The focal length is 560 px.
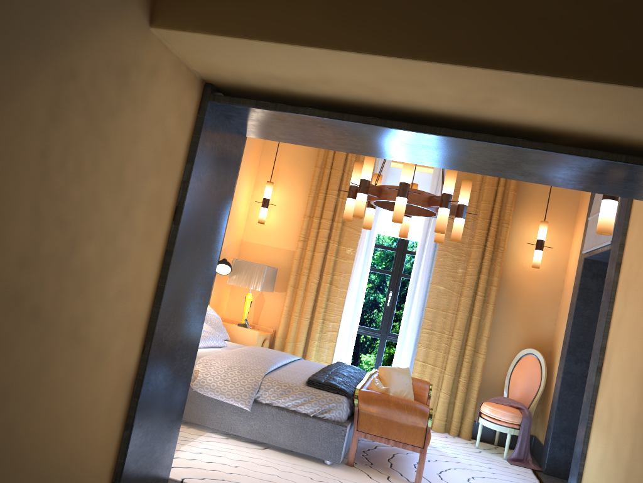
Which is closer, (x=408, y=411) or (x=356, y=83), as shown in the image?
(x=356, y=83)

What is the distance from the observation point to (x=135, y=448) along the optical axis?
107 inches

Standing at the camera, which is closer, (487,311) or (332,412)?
(332,412)

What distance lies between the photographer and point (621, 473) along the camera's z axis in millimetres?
3658

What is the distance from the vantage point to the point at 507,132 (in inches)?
100

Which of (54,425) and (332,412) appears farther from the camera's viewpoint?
(332,412)

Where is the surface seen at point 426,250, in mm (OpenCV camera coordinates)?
(1231, -30, 6518)

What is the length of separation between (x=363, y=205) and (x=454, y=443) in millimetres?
2917

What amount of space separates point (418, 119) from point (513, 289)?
4326mm

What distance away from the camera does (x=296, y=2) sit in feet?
6.94

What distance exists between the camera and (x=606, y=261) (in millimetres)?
5457

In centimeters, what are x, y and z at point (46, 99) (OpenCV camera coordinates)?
(-87, -48, 176)

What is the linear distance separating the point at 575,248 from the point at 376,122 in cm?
446

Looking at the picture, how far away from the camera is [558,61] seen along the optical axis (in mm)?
1907

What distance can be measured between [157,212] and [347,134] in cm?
101

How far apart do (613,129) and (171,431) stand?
104 inches

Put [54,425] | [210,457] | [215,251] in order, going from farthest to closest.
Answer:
[210,457] → [215,251] → [54,425]

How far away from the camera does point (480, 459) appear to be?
5.44 m

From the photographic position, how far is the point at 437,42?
1.99 metres

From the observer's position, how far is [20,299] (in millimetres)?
1821

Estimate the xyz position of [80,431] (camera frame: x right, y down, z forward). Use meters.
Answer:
(-1.00, 0.74, 2.31)

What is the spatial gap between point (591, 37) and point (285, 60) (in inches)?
44.4

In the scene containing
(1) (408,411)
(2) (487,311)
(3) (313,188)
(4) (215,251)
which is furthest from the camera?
(3) (313,188)
